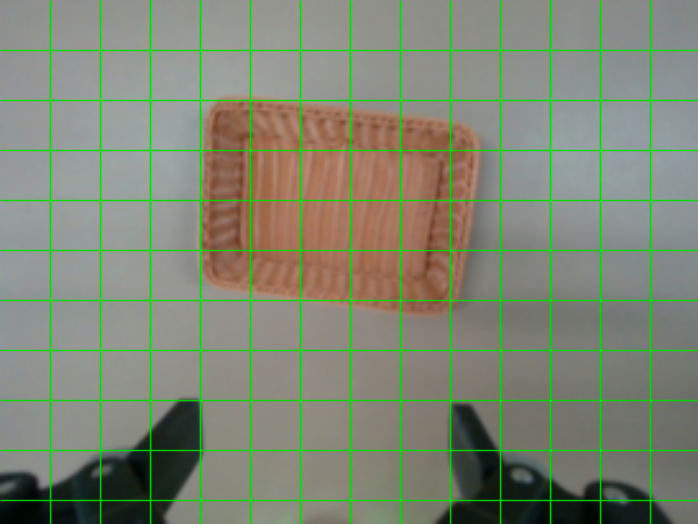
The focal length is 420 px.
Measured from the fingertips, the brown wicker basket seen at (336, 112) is 429mm away.
